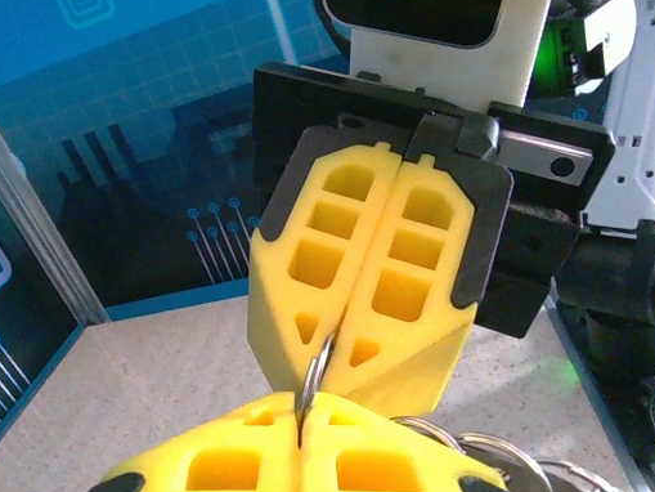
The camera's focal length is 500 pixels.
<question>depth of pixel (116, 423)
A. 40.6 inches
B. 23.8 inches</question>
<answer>B.</answer>
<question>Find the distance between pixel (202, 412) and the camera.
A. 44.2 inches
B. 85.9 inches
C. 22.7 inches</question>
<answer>C.</answer>
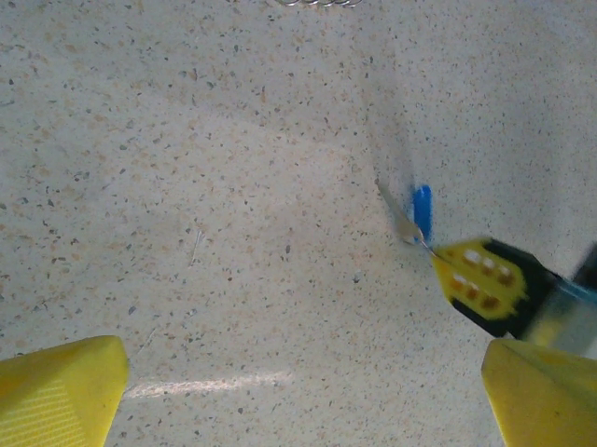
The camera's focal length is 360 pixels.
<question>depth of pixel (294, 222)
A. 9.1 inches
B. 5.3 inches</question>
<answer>A.</answer>
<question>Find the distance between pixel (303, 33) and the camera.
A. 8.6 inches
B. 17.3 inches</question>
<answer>A.</answer>
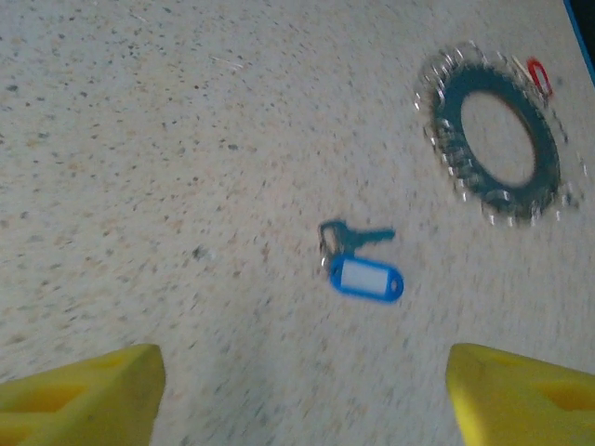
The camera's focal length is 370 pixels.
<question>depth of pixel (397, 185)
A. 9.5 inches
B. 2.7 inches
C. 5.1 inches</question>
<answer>A.</answer>
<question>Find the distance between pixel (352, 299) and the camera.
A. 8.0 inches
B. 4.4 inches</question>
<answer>A.</answer>
